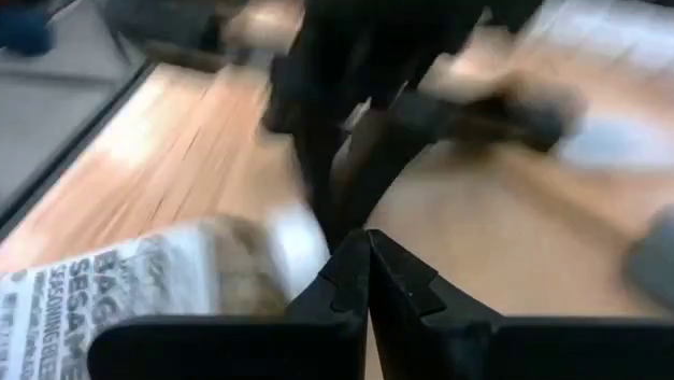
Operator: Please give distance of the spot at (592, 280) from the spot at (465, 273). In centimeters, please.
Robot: 6.2
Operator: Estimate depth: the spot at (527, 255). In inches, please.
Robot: 7.2
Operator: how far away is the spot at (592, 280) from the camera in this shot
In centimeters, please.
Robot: 17.2
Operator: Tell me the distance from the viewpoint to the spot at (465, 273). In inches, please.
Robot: 6.9
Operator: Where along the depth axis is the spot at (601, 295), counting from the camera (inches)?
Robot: 6.5
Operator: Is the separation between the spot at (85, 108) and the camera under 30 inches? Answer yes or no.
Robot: No
